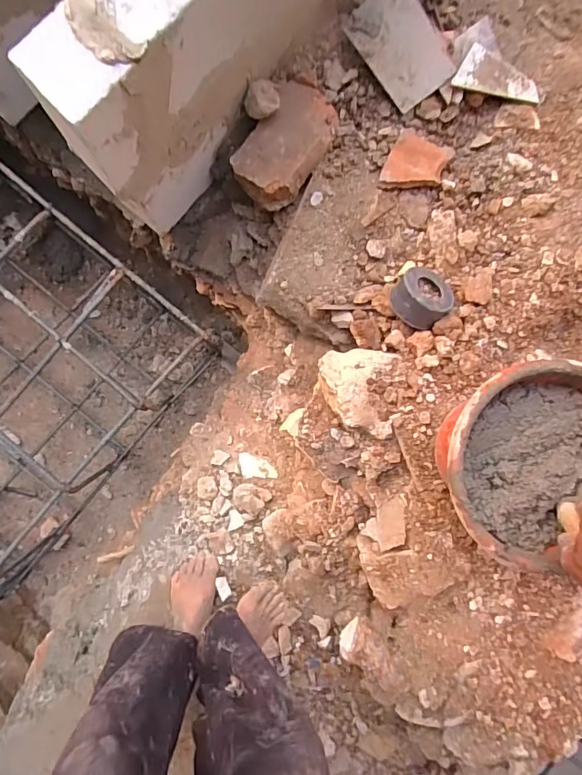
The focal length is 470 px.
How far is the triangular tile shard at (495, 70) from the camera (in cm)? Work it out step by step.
Endpoints: (464, 58), (537, 104)
True size ≈ 12.9 cm
Apparent size = √((537 − 464)² + (104 − 58)²) = 86 px
Distance from the camera = focal length × true size / apparent size = 470 × 12.9 / 86 = 70.5 cm
